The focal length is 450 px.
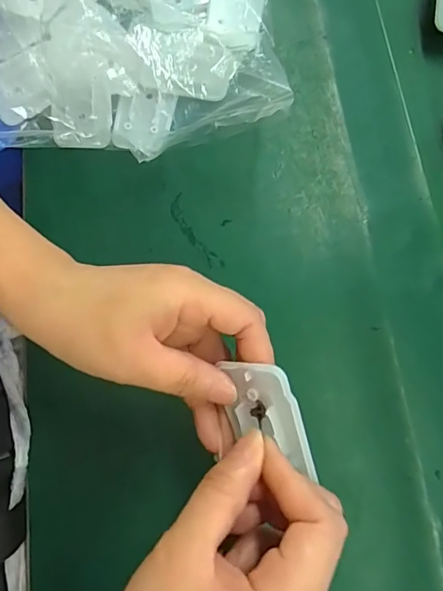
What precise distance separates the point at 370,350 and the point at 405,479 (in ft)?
0.255

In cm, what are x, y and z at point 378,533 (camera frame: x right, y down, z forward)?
(9.5, 14.0, 30.3)

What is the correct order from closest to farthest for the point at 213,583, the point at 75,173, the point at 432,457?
the point at 213,583 → the point at 432,457 → the point at 75,173

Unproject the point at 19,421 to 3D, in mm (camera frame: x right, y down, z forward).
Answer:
(-129, 77, 303)

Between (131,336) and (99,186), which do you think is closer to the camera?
(131,336)

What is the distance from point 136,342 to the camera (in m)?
0.204

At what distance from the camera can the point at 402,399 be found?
30.8cm

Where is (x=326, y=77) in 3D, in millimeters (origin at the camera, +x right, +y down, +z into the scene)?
(81, -169, 325)

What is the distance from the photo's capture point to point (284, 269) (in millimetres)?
319

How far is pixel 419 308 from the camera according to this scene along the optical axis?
311mm

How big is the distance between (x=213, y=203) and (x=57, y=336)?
158 mm

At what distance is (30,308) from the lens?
20.7cm

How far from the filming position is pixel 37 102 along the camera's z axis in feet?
1.030

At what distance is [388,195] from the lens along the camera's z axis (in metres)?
0.317

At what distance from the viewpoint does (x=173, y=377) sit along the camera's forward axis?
0.714 feet

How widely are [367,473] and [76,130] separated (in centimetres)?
29.9

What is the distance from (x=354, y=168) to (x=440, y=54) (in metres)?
0.128

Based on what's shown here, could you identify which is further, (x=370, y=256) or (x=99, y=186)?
(x=99, y=186)

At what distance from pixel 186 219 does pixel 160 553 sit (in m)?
0.199

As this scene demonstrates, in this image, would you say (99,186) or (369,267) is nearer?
(369,267)

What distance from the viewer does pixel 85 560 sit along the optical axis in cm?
31.2

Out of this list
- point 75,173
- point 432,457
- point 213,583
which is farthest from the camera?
point 75,173

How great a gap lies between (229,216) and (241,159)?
0.147ft
